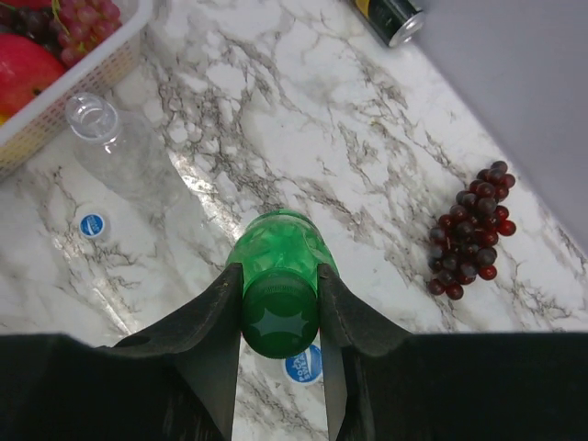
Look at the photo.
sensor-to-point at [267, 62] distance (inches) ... 19
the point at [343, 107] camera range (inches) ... 19
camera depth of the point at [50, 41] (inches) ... 15
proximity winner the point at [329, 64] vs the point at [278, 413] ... point at [278, 413]
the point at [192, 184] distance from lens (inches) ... 18
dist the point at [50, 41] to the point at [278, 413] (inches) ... 19
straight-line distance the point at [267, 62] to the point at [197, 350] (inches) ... 20
